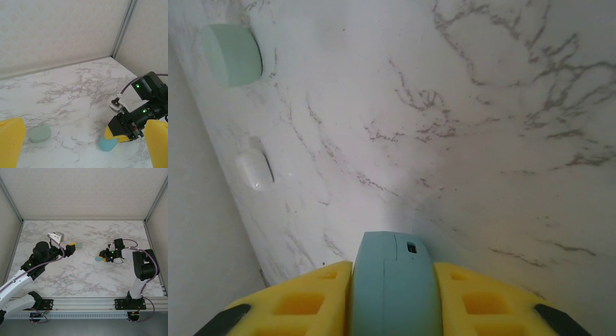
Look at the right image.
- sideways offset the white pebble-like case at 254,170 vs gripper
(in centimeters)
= left: 13.4
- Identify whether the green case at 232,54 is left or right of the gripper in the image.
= left
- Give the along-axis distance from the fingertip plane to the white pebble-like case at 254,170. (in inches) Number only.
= 6.6
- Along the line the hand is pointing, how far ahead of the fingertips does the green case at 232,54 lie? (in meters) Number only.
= 0.120
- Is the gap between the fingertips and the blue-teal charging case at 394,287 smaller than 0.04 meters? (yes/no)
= yes
